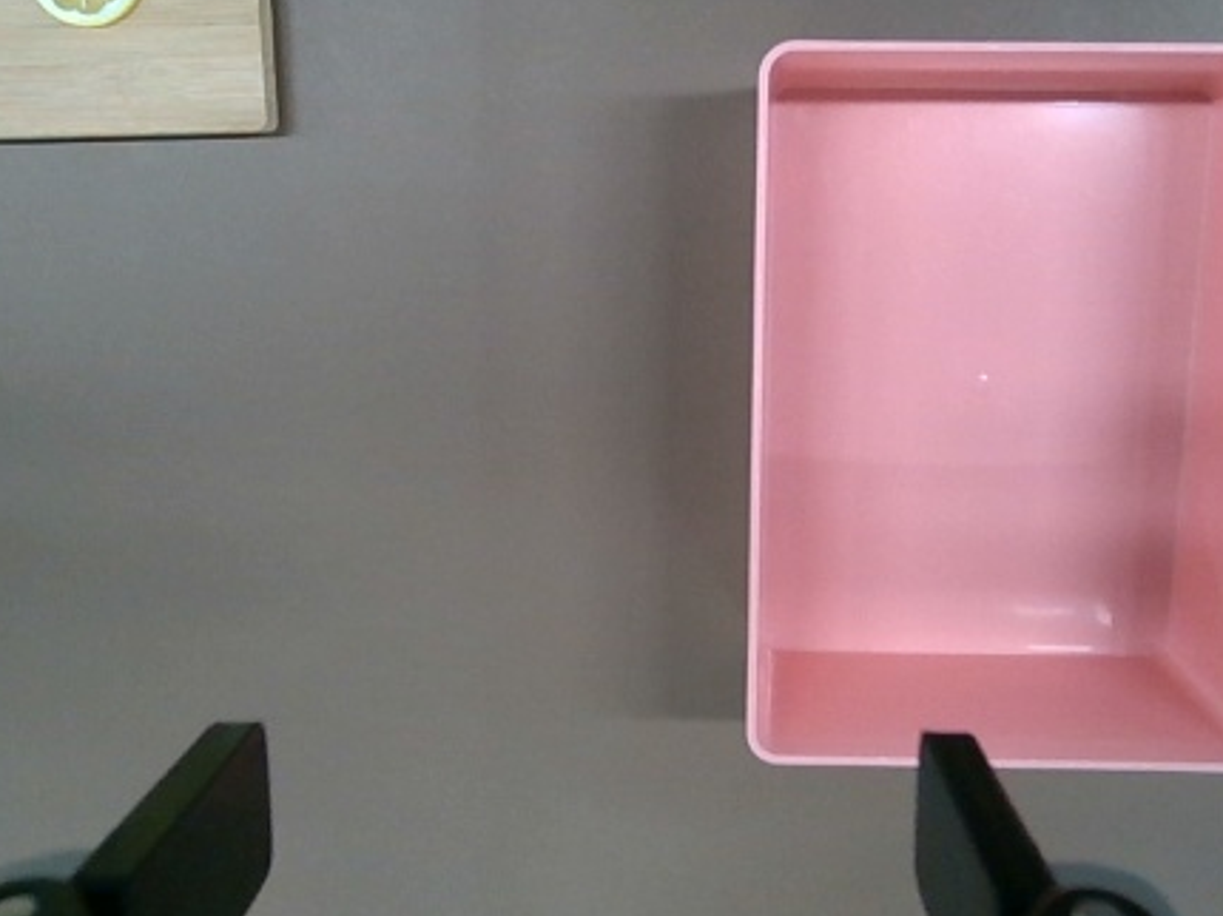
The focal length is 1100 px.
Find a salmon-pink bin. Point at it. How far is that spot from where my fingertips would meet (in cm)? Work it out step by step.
Where the fingertips would meet: pixel (603, 752), depth ≈ 16.4 cm
Salmon-pink bin: pixel (1045, 260), depth ≈ 56.7 cm
Forward = object depth - fingertip depth = 56.7 - 16.4 = 40.3 cm
Right of the fingertips ≈ 20.1 cm
Down from the fingertips ≈ -10.7 cm
Straight-line distance = √(forward² + right² + down²) = √(40.3² + 20.1² + (-10.7)²) = 46.3 cm
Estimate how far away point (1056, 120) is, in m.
0.555
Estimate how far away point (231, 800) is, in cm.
13.6
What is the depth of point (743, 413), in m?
0.583
